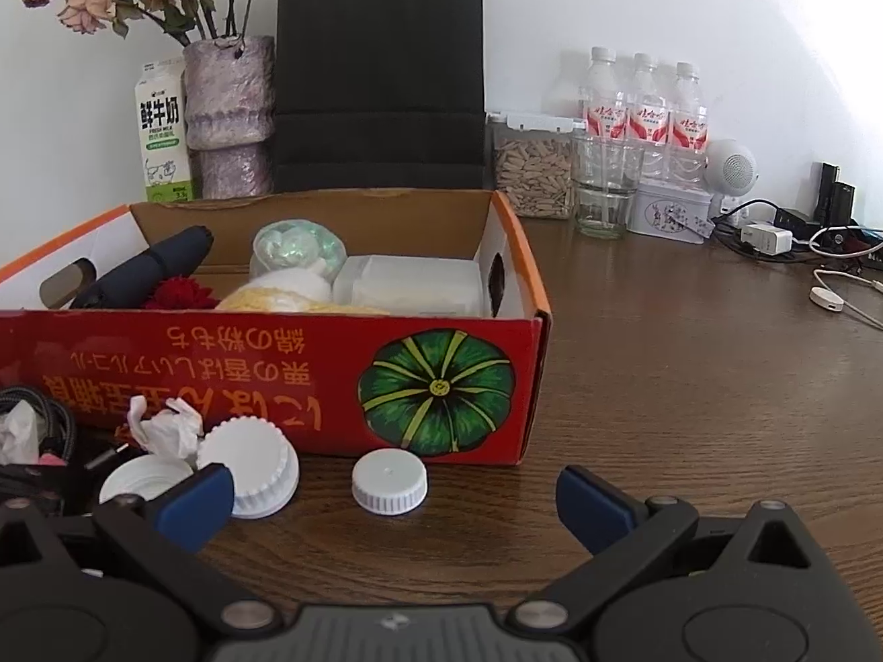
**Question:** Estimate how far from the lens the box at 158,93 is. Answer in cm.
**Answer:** 57.4 centimeters

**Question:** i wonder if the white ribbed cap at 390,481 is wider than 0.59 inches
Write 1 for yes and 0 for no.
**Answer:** 1

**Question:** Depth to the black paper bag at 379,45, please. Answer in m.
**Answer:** 0.505 meters

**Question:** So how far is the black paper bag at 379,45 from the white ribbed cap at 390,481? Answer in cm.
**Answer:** 51.5 centimeters

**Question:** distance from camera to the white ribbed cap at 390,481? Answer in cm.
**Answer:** 18.9 centimeters

